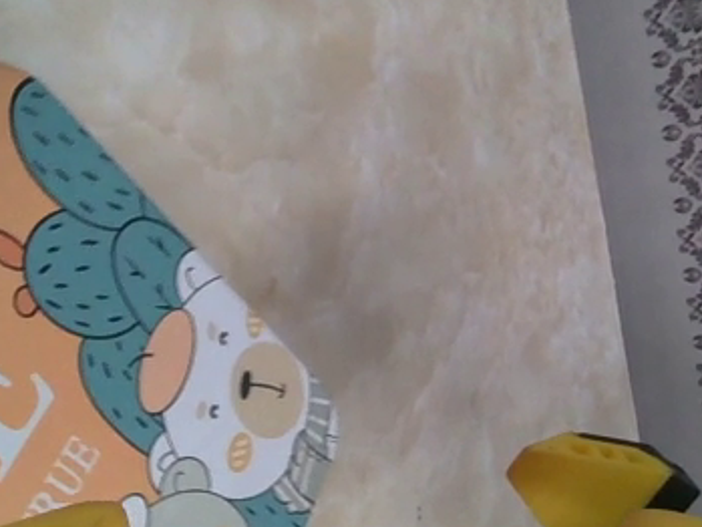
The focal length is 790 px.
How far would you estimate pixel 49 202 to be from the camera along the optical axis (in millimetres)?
146

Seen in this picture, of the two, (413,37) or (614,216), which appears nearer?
(413,37)

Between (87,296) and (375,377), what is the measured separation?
21.3 cm

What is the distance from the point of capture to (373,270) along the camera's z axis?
0.355 metres

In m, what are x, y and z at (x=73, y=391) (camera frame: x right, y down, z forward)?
(-0.051, 0.024, 0.147)

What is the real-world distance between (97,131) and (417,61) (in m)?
0.202

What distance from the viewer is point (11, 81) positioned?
0.142 m

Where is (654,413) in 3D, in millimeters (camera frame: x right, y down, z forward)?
(271, 133, 699)

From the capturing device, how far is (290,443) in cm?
19.4

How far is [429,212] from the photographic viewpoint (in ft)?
1.309

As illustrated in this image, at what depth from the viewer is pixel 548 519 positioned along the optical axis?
12.24 inches

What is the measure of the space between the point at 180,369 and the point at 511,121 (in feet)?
1.192

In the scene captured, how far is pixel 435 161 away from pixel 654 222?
32.6 cm

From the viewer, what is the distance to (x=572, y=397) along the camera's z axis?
1.749ft

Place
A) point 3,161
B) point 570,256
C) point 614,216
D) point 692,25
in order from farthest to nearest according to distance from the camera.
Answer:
point 614,216 → point 692,25 → point 570,256 → point 3,161

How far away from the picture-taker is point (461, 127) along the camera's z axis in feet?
1.416

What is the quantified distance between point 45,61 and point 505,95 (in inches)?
12.38

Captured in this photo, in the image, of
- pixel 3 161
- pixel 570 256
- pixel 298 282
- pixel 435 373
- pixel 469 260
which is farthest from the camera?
pixel 570 256

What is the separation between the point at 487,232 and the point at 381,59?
0.412 feet

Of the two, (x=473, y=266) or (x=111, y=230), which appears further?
(x=473, y=266)

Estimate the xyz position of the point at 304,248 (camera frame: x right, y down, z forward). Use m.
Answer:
(-0.018, -0.006, 0.318)

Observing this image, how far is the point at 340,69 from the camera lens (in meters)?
0.347

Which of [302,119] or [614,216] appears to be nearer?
[302,119]
